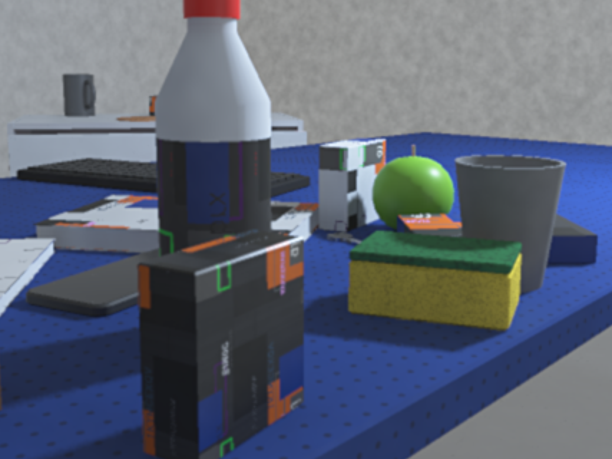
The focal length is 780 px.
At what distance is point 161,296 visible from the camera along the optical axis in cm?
29.5

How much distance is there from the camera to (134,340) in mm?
440

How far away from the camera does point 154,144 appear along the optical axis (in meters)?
1.484

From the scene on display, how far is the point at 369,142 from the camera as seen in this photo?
73.6 centimetres

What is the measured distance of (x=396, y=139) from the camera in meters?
1.573

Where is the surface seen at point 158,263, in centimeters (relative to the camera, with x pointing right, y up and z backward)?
(-5.5, -1.2, -29.8)

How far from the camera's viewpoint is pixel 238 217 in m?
0.410

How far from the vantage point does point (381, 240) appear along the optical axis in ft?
1.650

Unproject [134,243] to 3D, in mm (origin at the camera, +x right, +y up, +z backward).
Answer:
(-139, -11, -639)

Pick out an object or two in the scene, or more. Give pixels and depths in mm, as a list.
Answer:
- box (348,182): 705 mm
- cup (512,205): 506 mm
- sponge (436,278): 458 mm

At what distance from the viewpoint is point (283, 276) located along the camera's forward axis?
0.332 m

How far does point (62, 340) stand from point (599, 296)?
13.48 inches

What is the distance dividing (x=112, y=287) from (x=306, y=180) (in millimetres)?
477
